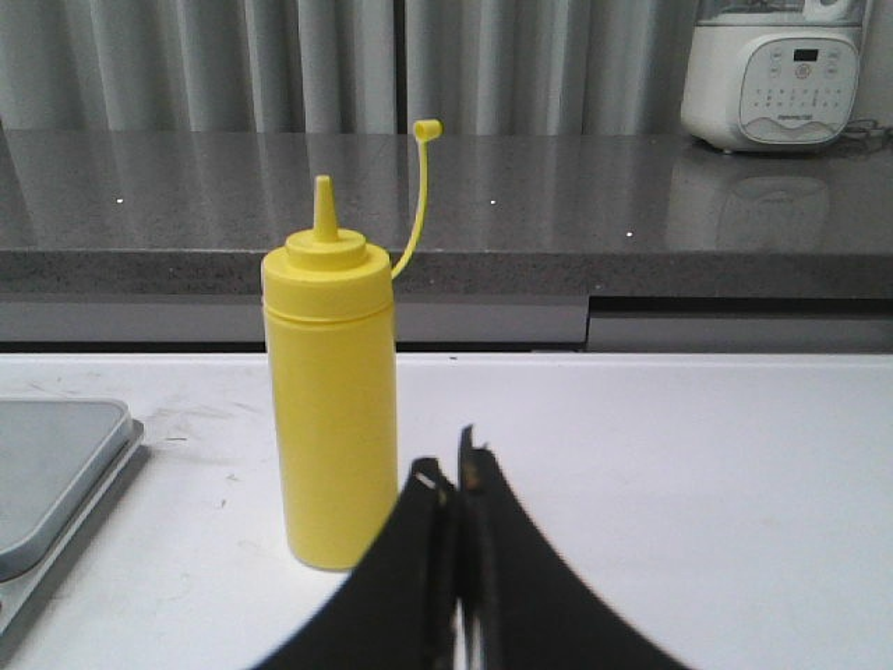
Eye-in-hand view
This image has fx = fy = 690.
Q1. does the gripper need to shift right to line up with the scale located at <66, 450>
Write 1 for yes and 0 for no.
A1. 0

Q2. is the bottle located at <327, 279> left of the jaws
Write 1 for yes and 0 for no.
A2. 1

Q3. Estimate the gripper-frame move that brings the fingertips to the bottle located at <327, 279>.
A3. 0.056 m left; 0.021 m down; 0.197 m forward

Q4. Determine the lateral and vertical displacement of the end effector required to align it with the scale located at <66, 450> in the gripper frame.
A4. 0.225 m left; 0.144 m down

